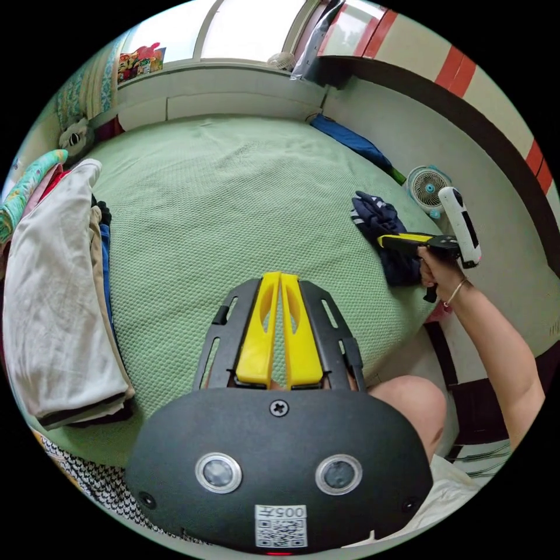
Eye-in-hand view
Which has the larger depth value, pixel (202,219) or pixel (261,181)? Pixel (261,181).
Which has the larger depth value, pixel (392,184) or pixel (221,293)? Pixel (392,184).
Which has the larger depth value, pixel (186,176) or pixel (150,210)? Pixel (186,176).
